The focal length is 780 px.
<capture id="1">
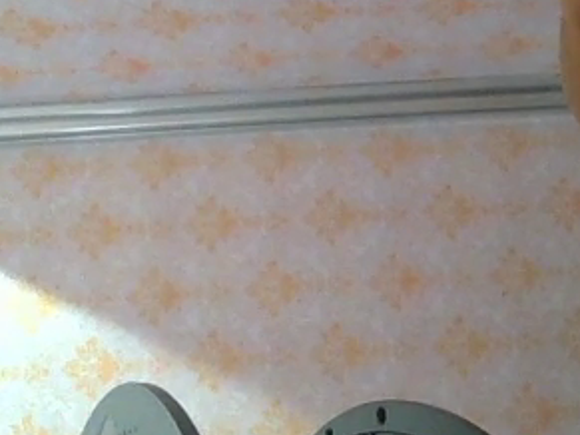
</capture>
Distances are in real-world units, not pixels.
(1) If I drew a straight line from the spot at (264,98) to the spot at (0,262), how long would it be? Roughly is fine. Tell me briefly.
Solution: That's roughly 318mm.
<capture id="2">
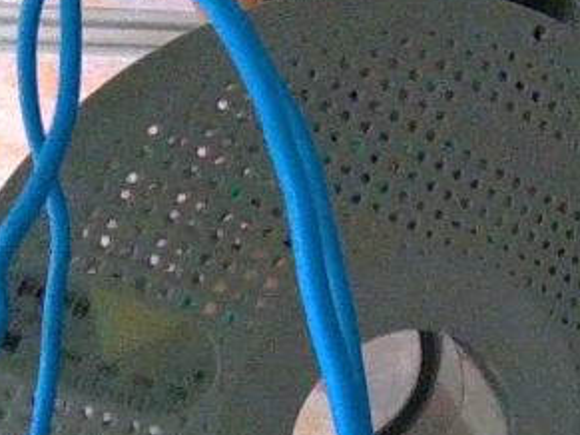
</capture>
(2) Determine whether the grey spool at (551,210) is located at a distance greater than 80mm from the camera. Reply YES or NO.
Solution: YES.
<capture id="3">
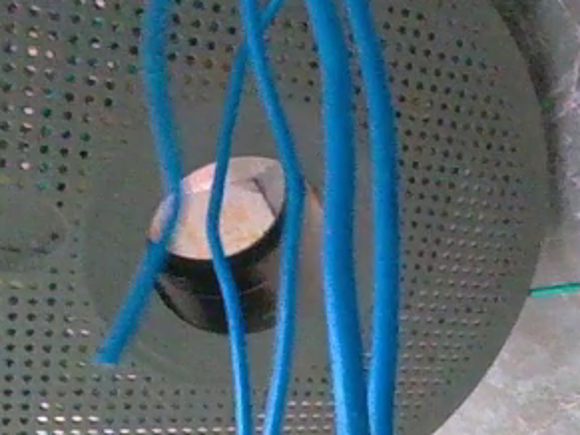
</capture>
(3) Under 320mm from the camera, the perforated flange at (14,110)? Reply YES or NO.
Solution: YES.
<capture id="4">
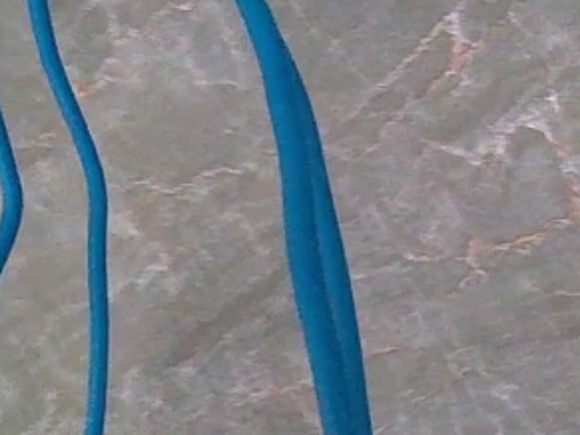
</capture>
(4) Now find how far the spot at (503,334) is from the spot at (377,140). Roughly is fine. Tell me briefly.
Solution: Best guess: 62mm.
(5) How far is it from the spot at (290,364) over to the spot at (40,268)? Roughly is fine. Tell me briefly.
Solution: Approximately 111mm.
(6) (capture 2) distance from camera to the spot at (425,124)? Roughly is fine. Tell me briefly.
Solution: Close to 160mm.
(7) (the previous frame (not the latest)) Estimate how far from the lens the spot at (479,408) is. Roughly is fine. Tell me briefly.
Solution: That's 396mm.
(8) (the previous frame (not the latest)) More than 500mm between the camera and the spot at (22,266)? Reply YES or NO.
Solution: NO.
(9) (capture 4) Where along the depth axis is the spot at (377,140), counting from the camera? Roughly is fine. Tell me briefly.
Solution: The spot at (377,140) sits about 213mm away.
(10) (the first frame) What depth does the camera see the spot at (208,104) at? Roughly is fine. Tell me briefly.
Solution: Looks like 842mm.
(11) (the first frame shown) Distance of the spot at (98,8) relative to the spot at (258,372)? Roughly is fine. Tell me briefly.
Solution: That's roughly 360mm.
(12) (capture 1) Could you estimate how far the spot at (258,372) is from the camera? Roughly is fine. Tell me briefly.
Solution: Maybe 777mm.
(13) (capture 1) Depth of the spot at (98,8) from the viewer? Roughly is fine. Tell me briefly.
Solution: That's 700mm.
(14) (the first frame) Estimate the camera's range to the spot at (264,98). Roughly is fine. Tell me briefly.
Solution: About 835mm from the camera.
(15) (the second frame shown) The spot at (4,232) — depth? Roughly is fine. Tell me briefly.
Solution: That's 141mm.
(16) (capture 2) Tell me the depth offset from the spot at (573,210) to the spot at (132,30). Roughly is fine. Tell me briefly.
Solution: About 644mm further away.
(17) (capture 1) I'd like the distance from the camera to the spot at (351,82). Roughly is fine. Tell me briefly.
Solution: 823mm or so.
